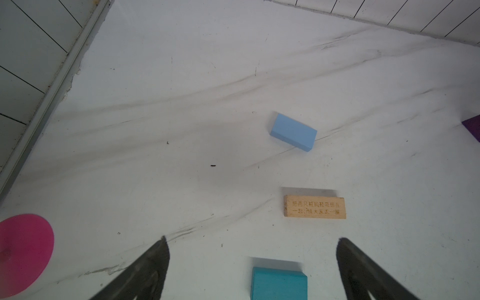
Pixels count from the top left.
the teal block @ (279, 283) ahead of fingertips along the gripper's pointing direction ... 0.04 m
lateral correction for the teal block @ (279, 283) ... Right
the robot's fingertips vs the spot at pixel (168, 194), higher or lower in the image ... Lower
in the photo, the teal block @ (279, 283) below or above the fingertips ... Below
